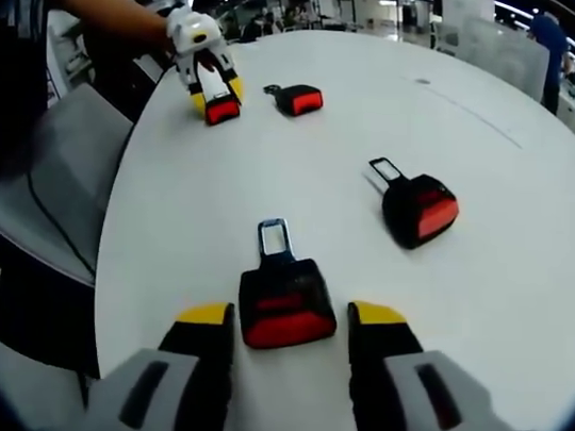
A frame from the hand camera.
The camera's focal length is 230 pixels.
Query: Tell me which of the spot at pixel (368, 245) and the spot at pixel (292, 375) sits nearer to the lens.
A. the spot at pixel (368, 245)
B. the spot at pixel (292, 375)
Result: B. the spot at pixel (292, 375)
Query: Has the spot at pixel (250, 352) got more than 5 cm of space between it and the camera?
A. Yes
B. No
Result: A. Yes
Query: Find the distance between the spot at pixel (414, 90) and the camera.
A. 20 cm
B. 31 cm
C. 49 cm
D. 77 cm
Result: B. 31 cm
